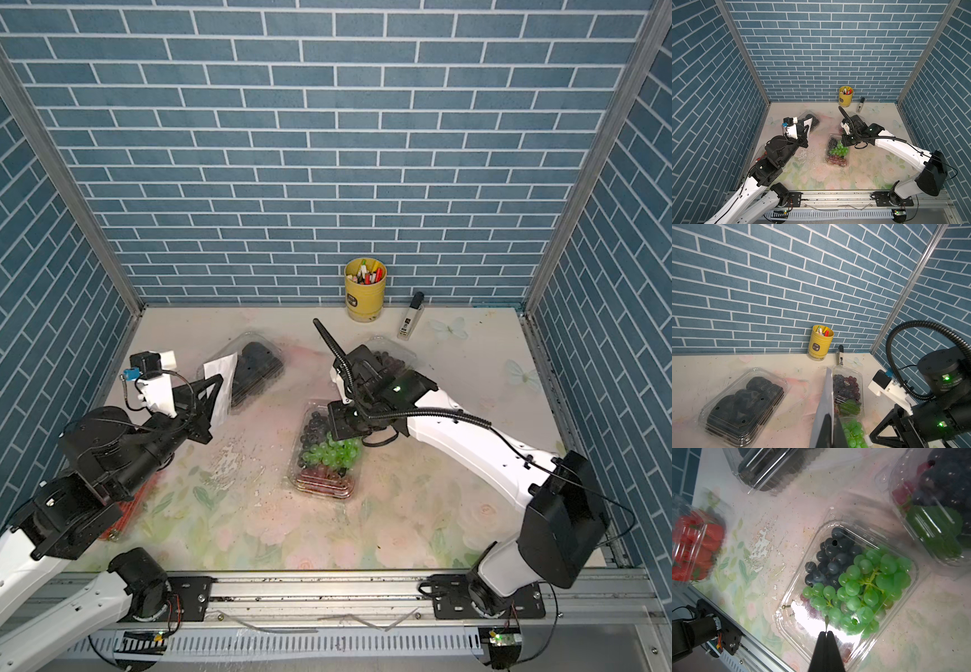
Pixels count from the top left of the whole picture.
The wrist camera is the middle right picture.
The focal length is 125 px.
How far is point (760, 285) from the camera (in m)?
0.482
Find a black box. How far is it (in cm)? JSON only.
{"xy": [743, 404], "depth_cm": 33.4}
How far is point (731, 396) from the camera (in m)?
0.355
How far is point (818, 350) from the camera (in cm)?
66.2
